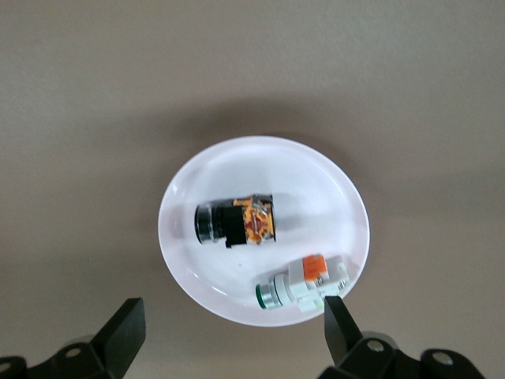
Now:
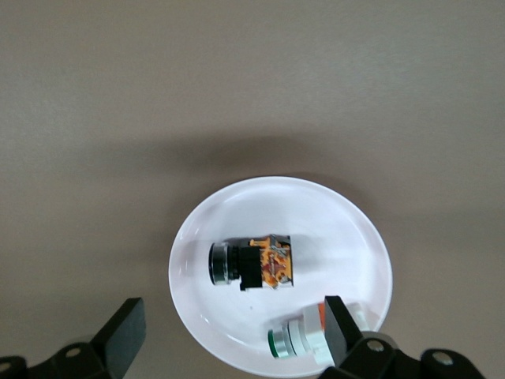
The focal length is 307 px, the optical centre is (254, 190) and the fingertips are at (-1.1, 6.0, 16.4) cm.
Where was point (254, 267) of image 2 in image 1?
[238, 225]
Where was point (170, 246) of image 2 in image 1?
[158, 210]
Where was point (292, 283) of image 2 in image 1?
[274, 238]
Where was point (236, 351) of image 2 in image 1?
[227, 305]
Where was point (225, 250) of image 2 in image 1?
[209, 211]
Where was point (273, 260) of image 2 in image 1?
[255, 218]
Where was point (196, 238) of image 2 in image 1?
[183, 200]
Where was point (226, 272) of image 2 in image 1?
[211, 232]
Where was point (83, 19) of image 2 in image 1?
out of view
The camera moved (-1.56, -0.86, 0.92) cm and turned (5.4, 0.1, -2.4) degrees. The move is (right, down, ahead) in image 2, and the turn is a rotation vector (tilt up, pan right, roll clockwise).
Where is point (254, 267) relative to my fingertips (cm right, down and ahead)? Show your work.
In image 1: (238, 225)
Lens distortion: small
With the camera's turn undone = (238, 225) rotated by (-5.4, -0.1, 2.4) degrees = (235, 254)
Disparity in x = 235 − 254 = -19 px
Pixels from centre = 235 − 254 = -19 px
Depth = (focal length × move right − pixels from centre × move ahead) ÷ disparity = (307 × (-1.56) − (-19) × 0.92) ÷ (-19) = (-478.92 − (-17.48)) ÷ (-19) = -461.44 ÷ (-19) = 24.3 cm
Right of the camera = (x − centre x) × depth ÷ focal length = (254 − 254) × 24.3 ÷ 307 = 0.0 cm
Down from the camera = (y − centre y) × depth ÷ focal length = (267 − 190) × 24.3 ÷ 307 = 6.1 cm
From the fingertips = (right, down, depth) − fingertips = (0.0, 6.1, 24.3) − (-1.1, 6.0, 16.4) = (1.1, 0.1, 7.9) cm
Between the fingers? no
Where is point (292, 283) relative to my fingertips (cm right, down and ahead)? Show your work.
In image 1: (274, 238)
Lens distortion: small
With the camera's turn undone = (274, 238) rotated by (-5.4, -0.1, 2.4) degrees = (271, 269)
Disparity in x = 271 − 292 = -21 px
Pixels from centre = 271 − 254 = 17 px
Depth = (focal length × move right − pixels from centre × move ahead) ÷ disparity = (307 × (-1.56) − 17 × 0.92) ÷ (-21) = (-478.92 − 15.64) ÷ (-21) = -494.56 ÷ (-21) = 23.6 cm
Right of the camera = (x − centre x) × depth ÷ focal length = (292 − 254) × 23.6 ÷ 307 = 2.9 cm
Down from the camera = (y − centre y) × depth ÷ focal length = (283 − 190) × 23.6 ÷ 307 = 7.1 cm
From the fingertips = (right, down, depth) − fingertips = (2.9, 7.1, 23.6) − (-1.1, 6.0, 16.4) = (4.0, 1.1, 7.2) cm
Between the fingers? no
